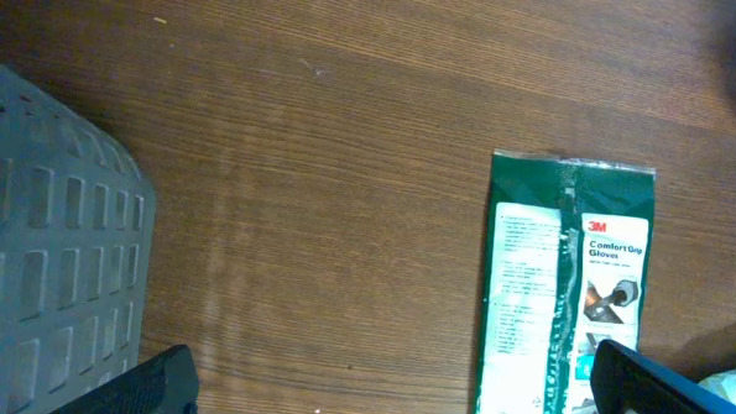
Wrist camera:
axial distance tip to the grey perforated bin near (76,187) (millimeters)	116
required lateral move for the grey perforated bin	left
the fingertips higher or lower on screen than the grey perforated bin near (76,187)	lower
